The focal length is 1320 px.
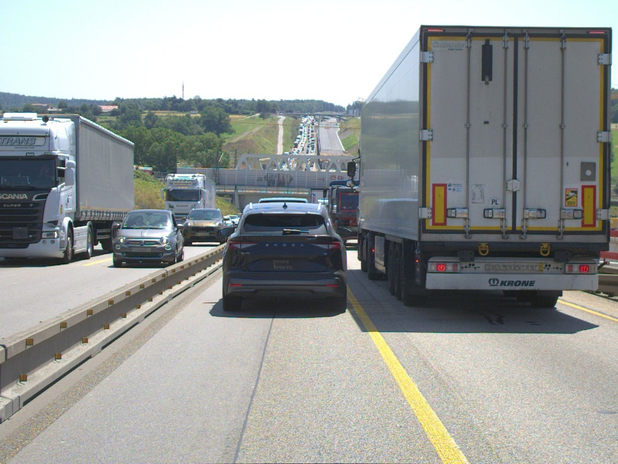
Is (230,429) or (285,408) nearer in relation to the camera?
(230,429)

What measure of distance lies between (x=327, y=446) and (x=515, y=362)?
5.13 metres

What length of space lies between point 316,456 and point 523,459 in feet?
4.15

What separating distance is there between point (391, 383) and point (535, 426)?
2.28 metres

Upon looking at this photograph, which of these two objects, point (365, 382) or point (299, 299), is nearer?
point (365, 382)

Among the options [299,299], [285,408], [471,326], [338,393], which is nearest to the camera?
[285,408]

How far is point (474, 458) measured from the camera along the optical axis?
808 centimetres

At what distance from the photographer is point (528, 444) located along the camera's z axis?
8.59 meters

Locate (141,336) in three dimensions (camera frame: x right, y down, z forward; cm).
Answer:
(-195, 120, 1540)

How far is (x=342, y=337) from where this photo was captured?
1540 centimetres

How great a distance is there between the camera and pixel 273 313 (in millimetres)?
18898

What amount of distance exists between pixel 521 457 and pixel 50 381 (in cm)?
414

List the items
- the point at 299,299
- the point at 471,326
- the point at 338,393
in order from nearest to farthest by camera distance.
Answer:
1. the point at 338,393
2. the point at 471,326
3. the point at 299,299

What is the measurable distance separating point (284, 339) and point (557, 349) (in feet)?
10.1

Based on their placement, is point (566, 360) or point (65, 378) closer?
point (65, 378)

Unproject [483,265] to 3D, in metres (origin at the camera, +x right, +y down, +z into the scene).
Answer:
(2.59, 0.49, 19.61)

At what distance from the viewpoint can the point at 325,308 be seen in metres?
19.8

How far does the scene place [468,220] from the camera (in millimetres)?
17484

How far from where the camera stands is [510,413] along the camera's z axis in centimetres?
996

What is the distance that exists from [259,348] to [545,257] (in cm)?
666

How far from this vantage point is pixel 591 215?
1748 centimetres

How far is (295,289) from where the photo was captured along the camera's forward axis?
1812 cm

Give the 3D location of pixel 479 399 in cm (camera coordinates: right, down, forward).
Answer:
(137, 134, 1066)
